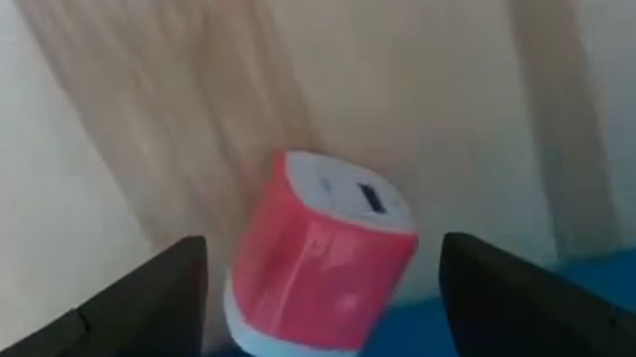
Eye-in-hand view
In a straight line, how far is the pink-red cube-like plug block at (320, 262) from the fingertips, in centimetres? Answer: 0.5
